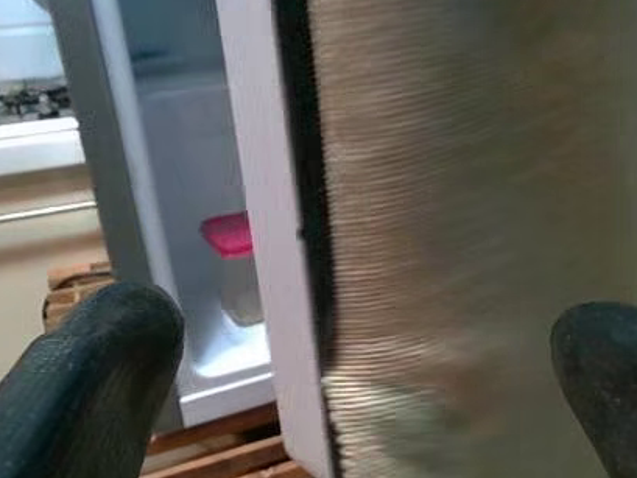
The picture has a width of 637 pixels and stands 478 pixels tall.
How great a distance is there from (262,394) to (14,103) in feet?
2.052

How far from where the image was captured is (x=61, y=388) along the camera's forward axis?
0.217 feet

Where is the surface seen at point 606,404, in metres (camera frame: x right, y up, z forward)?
(0.040, -0.023, 0.086)

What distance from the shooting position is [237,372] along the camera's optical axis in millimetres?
427

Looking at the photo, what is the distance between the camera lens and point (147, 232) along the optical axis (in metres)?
0.381

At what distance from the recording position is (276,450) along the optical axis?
0.401 metres

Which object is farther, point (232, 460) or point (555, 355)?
point (232, 460)

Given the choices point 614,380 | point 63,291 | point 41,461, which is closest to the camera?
point 41,461

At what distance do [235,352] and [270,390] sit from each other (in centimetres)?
3.8

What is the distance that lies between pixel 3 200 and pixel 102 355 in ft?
2.445

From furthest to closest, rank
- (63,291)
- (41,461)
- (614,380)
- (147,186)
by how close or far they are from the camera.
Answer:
(63,291) → (147,186) → (614,380) → (41,461)

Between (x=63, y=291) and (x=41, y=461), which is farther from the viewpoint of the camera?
(x=63, y=291)

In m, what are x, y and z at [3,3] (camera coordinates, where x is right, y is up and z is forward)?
(-0.453, 0.339, 0.916)

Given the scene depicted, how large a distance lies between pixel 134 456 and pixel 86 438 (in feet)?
0.062

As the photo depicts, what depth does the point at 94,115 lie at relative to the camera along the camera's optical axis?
35.3 cm

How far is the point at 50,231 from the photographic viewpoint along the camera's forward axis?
757mm

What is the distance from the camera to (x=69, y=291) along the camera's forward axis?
713 mm

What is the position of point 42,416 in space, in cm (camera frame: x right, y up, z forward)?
(-2.8, -1.8, 6.2)

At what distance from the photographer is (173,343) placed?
0.327ft

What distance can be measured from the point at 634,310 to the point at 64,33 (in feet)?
1.085

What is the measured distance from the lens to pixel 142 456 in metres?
0.088

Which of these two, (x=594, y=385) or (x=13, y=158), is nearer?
(x=594, y=385)
